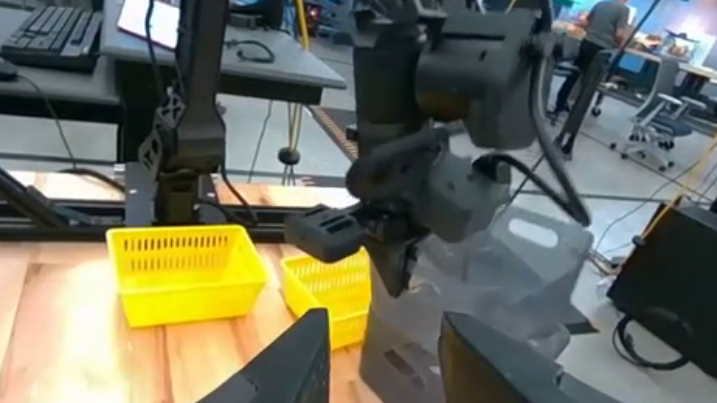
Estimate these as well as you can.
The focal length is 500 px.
Give me a length estimate for the basket at (188, 268). Roughly is fine. close to 0.16m
distance from camera to the basket at (188, 268)? Roughly is fine. Somewhere near 0.59m.
